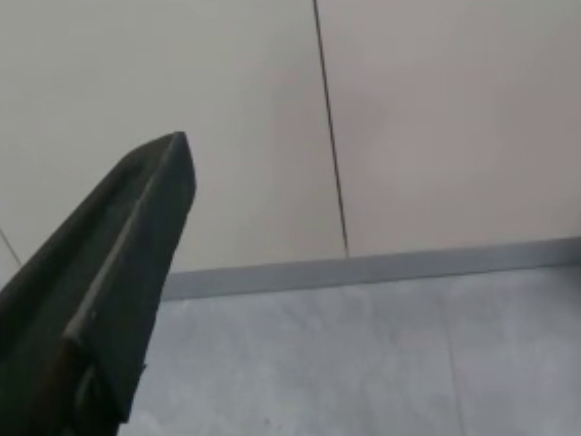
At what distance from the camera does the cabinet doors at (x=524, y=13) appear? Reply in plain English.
62.9 cm.
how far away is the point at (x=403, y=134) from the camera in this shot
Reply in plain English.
Estimated at 73.8 cm.
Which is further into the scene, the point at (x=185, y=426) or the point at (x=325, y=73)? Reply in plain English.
That's the point at (x=185, y=426).
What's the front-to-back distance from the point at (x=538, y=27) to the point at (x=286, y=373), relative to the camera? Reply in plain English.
Depth difference is 24.9 cm.
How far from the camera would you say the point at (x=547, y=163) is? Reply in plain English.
I'd say 75.7 cm.
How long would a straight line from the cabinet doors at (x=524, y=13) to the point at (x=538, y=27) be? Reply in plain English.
2.4 cm
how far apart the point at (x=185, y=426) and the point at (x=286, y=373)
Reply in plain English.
Best guess: 13.7 cm.
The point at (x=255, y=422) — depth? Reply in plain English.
It's 83.8 cm away.
